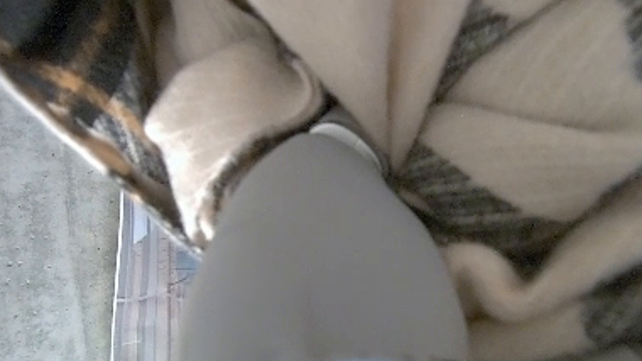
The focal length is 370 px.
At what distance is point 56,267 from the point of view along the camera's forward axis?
2.858ft

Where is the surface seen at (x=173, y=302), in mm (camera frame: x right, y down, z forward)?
(-364, 284, 946)

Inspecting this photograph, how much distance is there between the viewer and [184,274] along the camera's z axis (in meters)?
0.93

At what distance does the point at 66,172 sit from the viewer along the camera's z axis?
89.4 cm

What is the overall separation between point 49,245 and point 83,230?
0.238 feet

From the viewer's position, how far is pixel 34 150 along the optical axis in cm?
84.6

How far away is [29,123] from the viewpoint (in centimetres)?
84.1

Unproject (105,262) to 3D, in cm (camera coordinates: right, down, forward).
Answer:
(-52.6, 19.0, 96.2)

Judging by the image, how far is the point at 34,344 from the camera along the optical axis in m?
0.83

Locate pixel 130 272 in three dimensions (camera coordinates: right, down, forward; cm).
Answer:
(-43.0, 19.7, 88.4)

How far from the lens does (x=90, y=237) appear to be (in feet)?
3.06

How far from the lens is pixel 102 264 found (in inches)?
37.60

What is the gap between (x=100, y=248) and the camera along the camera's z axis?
953 mm
